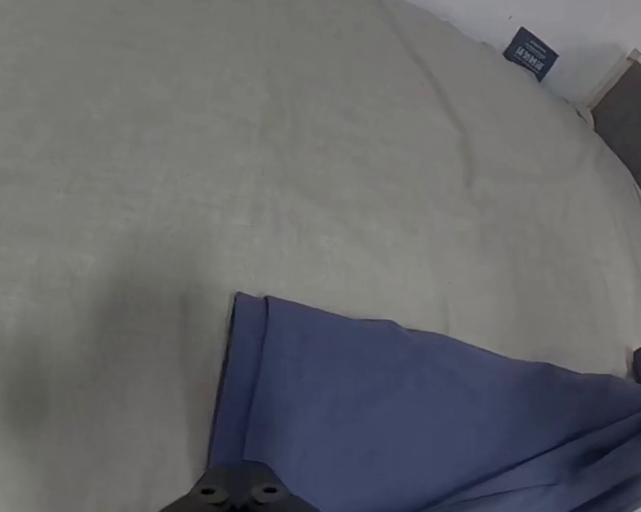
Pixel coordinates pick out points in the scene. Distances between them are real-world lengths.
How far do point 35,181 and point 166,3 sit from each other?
0.875ft

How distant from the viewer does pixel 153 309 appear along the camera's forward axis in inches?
6.82

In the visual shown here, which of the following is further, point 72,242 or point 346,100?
point 346,100

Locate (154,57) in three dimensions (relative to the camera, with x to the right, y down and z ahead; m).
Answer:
(-0.121, -0.159, 0.269)

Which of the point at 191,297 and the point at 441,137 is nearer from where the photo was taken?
the point at 191,297

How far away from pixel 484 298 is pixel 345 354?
142 millimetres

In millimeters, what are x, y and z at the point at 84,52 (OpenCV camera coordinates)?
(-169, -163, 242)

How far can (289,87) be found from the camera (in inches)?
12.50

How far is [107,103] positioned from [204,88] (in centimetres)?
7.4

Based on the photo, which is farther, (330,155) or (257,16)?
(257,16)

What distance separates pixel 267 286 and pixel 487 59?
2.831 feet

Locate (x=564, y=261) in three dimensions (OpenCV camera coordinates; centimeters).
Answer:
(28.0, 0.1, 40.8)

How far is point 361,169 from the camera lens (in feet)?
0.975

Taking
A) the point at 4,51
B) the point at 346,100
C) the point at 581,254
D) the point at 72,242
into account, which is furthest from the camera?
the point at 581,254

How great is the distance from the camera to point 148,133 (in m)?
0.224

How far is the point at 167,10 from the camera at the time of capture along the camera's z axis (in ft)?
1.056

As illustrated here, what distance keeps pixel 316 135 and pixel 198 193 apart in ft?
0.383

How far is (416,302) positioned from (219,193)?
139 millimetres

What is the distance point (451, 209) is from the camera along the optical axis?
0.330 meters

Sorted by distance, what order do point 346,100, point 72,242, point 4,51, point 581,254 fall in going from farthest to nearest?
point 581,254, point 346,100, point 4,51, point 72,242

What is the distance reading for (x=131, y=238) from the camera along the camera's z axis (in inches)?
7.22

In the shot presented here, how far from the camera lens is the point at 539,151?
22.00 inches

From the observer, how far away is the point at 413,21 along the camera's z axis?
678mm
